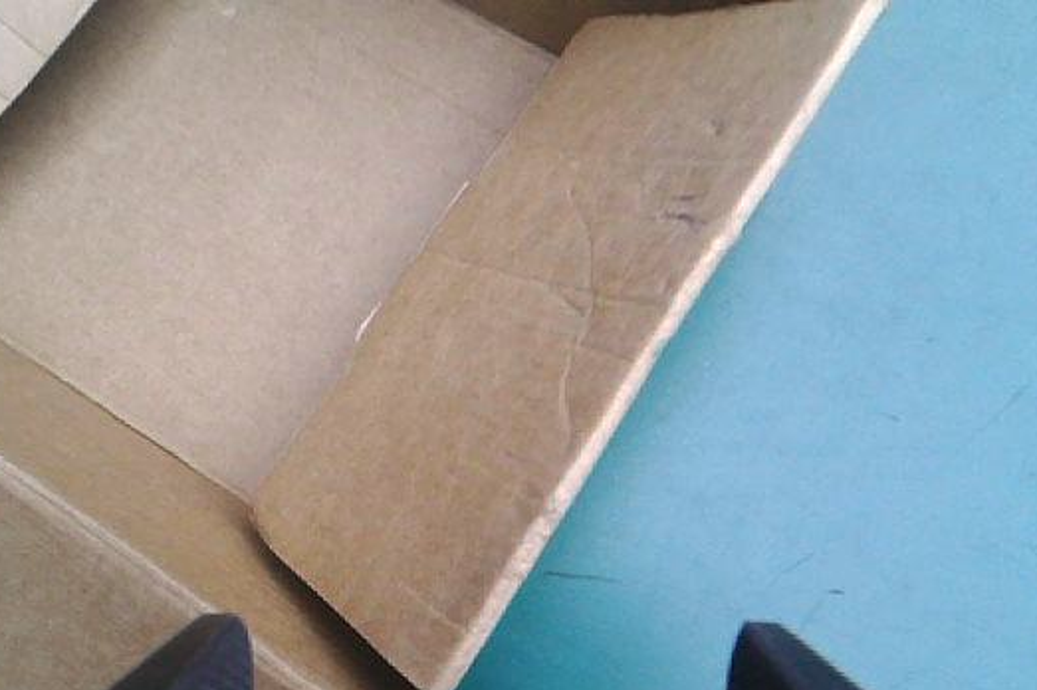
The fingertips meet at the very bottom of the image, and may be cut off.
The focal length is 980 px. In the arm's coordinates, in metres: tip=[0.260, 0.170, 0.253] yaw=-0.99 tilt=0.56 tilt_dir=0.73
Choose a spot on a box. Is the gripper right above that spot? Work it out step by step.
Box: pixel (345, 268)
Going straight down, the gripper lands at: (531, 651)
Gap right in the picture ≈ -0.060 m
Gap up in the picture ≈ 0.118 m
Picture right, in the arm's axes = (cos(yaw), sin(yaw)) = (cos(-0.99), sin(-0.99)) = (0.549, -0.836)
Picture up, in the arm's axes = (-sin(yaw), cos(yaw)) = (0.836, 0.549)
Move = gap right · picture right + gap up · picture up = -0.060 · (0.549, -0.836) + 0.118 · (0.836, 0.549) = (0.066, 0.115) m
New position = tip + move = (0.260, 0.170) + (0.066, 0.115) = (0.326, 0.285) m
Length of the move = √(0.066² + 0.115²) = 0.133 m
Lined up (within 0.02 m)? 0.133 ≥ 0.02, so no
